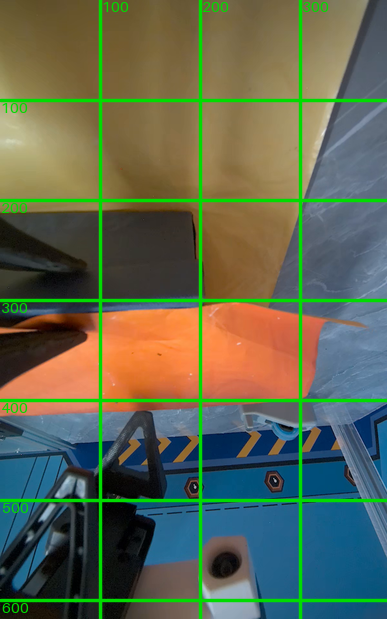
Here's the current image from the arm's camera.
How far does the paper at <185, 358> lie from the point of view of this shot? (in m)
0.116
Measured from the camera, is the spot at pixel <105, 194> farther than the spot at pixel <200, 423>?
no
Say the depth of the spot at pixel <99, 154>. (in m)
0.111
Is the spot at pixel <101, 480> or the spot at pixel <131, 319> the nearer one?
spot at pixel <131, 319>
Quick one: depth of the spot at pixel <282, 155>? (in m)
0.116
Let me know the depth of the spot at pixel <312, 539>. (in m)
0.502
